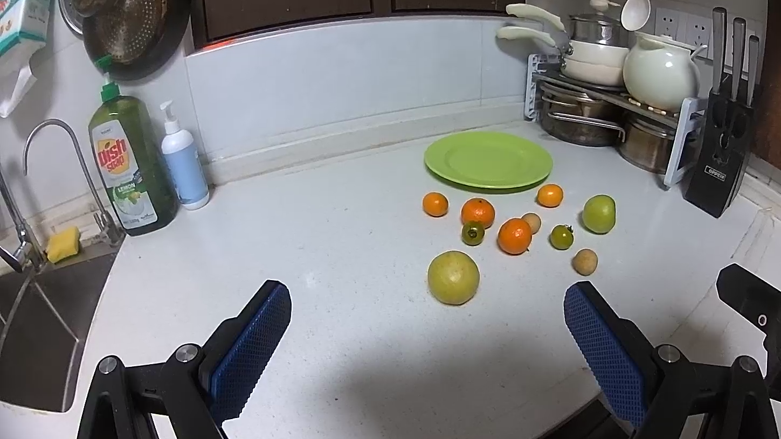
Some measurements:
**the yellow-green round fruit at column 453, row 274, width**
Roughly 4.8 centimetres

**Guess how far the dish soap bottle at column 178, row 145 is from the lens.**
Roughly 41.1 centimetres

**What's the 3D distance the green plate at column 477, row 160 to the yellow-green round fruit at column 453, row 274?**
Roughly 32.3 centimetres

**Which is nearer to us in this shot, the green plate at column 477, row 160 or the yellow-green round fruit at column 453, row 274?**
The yellow-green round fruit

